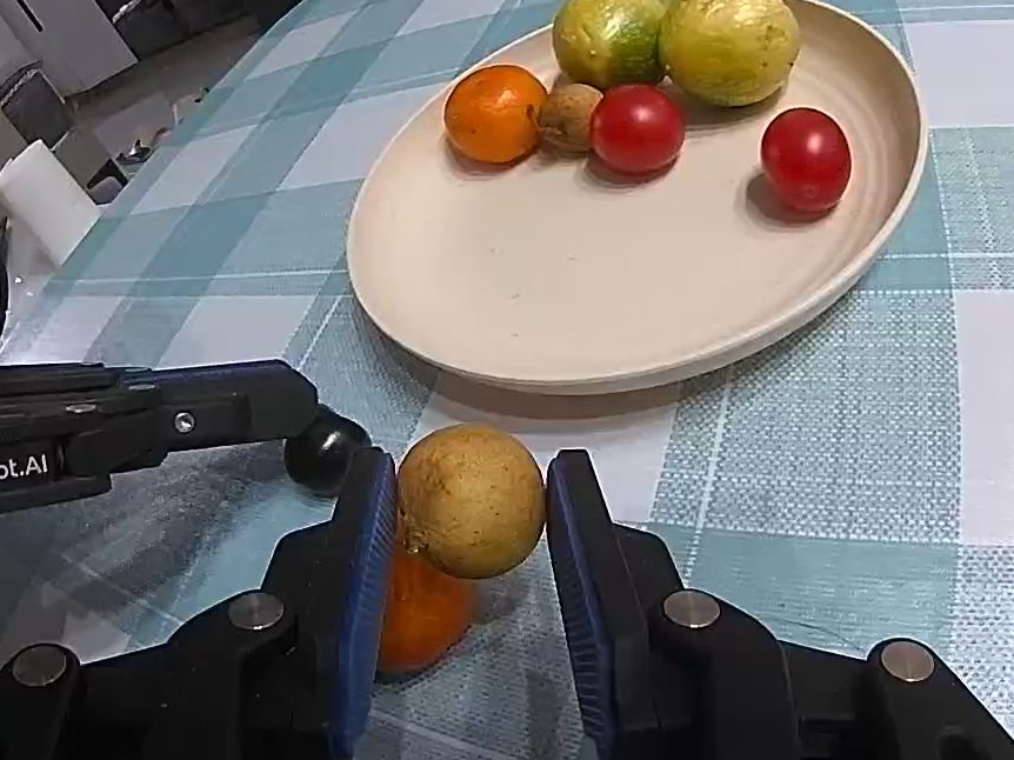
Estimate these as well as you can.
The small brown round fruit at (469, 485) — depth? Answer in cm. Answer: approximately 11.7 centimetres
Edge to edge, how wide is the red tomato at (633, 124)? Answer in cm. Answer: approximately 3.1 centimetres
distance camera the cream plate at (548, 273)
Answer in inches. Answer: approximately 9.1 inches
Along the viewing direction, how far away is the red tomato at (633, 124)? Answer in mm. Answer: approximately 226 millimetres
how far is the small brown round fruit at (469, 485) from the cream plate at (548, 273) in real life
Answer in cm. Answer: approximately 12.2 centimetres
